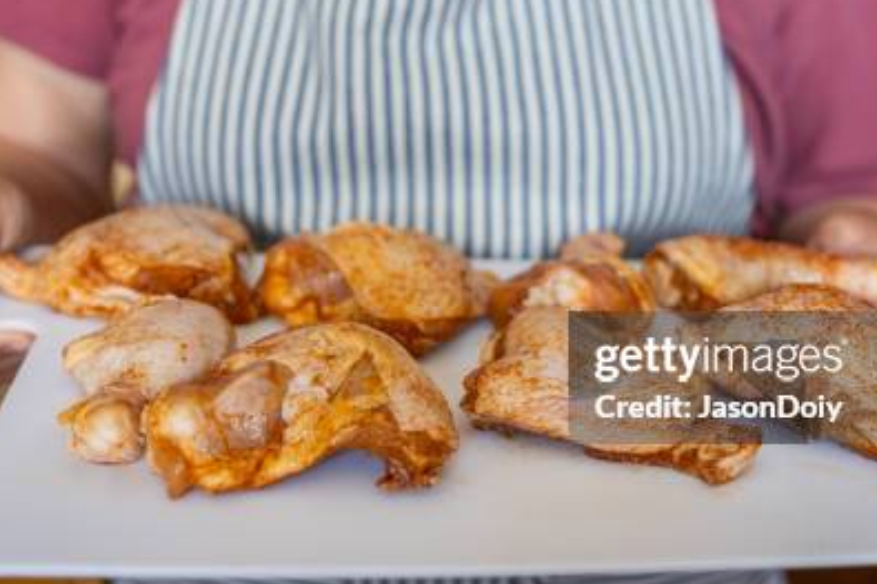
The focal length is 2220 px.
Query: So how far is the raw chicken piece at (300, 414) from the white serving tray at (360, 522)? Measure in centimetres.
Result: 5.0 centimetres.
